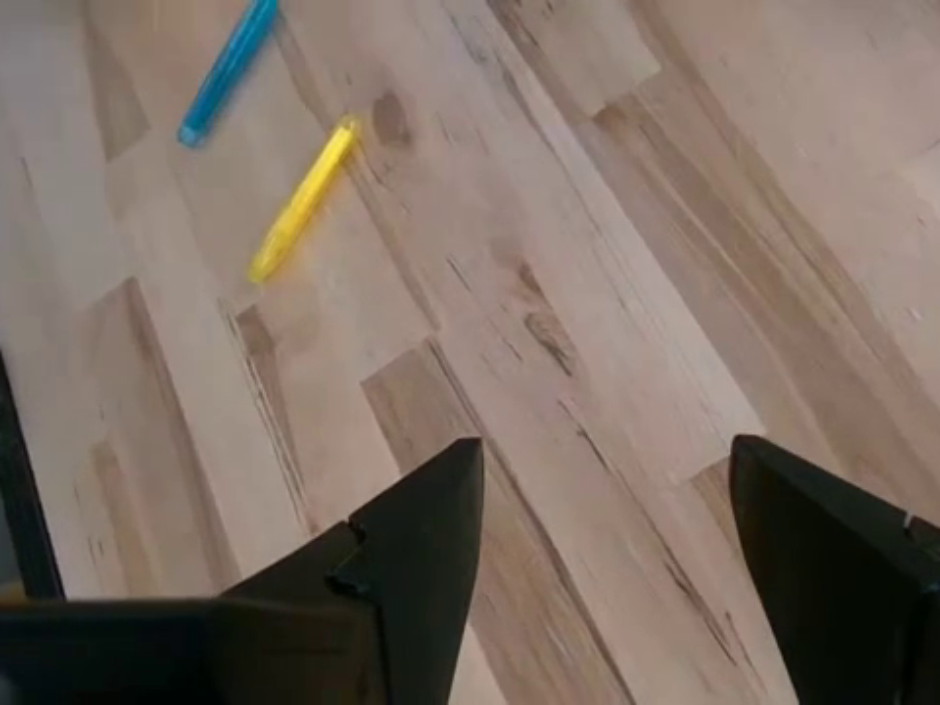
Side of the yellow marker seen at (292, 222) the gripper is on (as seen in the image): right
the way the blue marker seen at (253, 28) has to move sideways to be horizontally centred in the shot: right.
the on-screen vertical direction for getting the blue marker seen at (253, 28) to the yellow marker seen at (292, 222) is down
